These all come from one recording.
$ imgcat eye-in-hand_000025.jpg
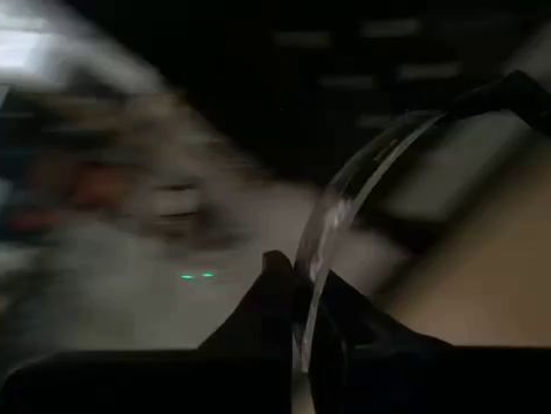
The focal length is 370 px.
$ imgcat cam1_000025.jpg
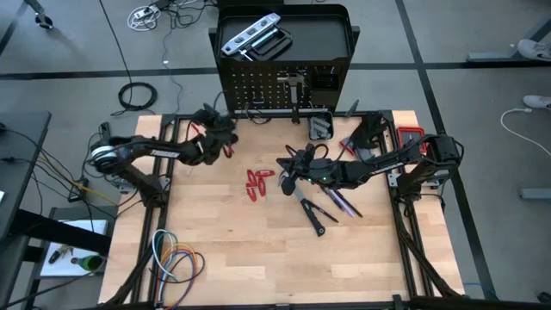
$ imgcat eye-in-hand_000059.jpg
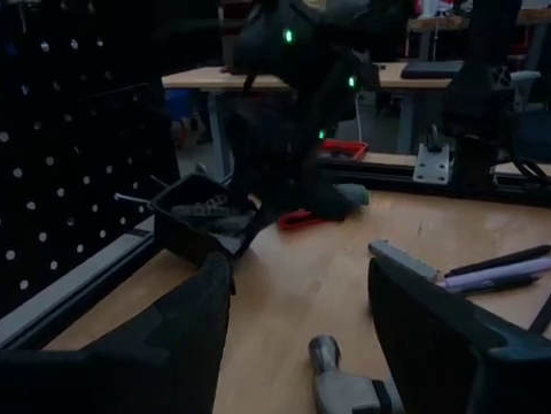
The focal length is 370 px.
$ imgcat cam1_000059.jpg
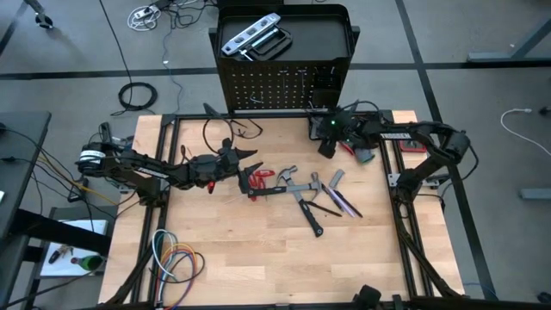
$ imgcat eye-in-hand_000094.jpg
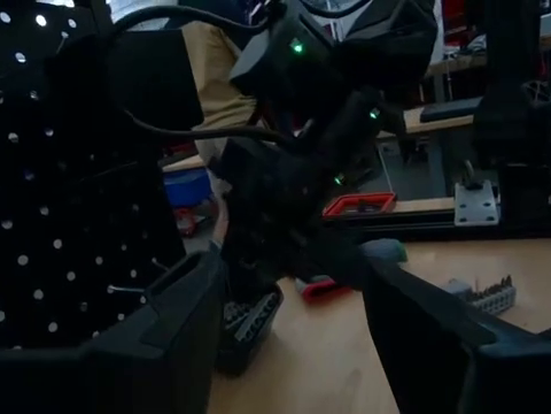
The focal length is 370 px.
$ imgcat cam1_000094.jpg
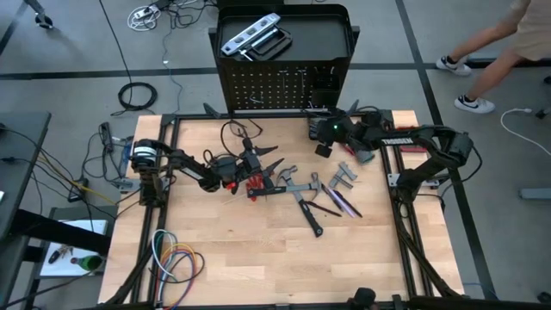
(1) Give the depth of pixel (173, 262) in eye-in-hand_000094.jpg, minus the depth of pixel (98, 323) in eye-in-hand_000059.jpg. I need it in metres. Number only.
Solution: 0.093
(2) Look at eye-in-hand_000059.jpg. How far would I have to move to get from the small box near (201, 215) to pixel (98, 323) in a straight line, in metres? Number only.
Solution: 0.153
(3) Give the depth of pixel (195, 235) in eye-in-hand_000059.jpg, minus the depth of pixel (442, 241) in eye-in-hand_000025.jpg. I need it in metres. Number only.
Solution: 0.158
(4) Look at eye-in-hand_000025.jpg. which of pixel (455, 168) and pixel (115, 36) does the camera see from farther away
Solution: pixel (455, 168)
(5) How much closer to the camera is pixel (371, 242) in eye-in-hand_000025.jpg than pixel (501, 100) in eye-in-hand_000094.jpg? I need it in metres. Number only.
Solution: 0.181
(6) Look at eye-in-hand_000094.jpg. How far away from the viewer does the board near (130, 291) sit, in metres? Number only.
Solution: 0.380
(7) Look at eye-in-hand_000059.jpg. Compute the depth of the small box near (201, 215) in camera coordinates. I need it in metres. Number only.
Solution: 0.423
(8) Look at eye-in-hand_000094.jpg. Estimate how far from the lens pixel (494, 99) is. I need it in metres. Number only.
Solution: 0.437
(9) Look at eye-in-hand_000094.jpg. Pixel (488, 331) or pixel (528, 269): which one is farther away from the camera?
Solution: pixel (528, 269)
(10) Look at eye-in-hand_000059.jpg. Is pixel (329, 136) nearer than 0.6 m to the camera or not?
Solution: yes
